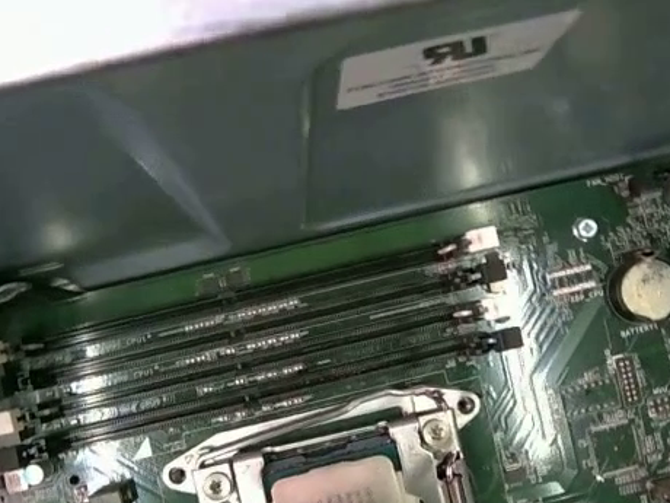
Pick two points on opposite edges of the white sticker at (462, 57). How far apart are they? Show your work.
True size ≈ 3.0 cm
Edge pixels: (339, 84), (560, 37)
Size in the image = sqrt((560 - 339)^2 + (84 - 37)^2) = 226 px
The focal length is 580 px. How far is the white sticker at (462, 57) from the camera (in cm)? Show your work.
Depth = focal length * true size / size in the image = 580 * 3.0 / 226 = 7.7 cm
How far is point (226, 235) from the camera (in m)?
0.154
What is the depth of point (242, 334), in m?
0.182
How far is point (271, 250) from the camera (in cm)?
17.9
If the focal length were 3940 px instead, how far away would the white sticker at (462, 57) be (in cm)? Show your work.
Depth = focal length * true size / size in the image = 3940 * 3.0 / 226 = 52.3 cm
